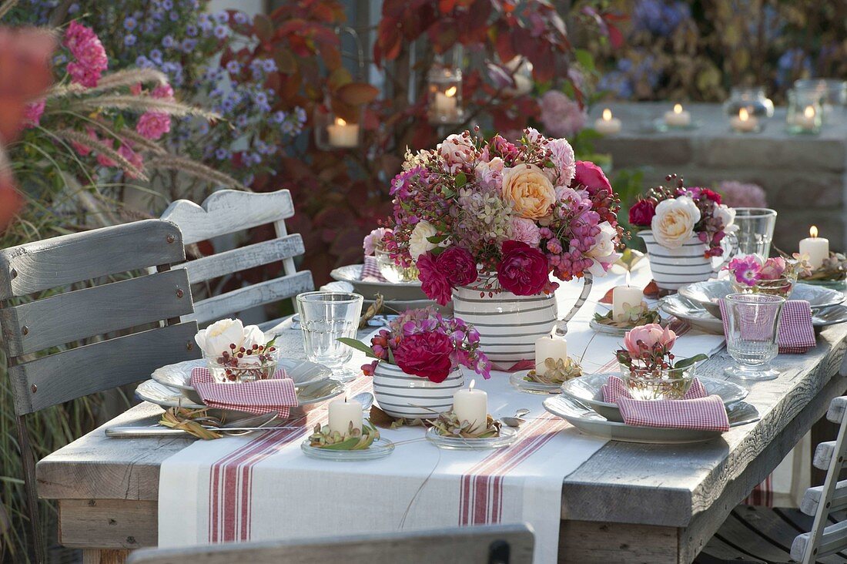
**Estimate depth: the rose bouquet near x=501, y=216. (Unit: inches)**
That's 90.4 inches.

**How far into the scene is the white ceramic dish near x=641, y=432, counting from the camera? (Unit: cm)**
Maybe 202.3 centimeters.

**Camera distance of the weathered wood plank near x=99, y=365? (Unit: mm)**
It's 2396 millimeters away.

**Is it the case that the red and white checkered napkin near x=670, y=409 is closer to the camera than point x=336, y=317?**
Yes

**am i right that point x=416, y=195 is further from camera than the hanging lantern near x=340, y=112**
No

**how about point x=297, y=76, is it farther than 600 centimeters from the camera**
No

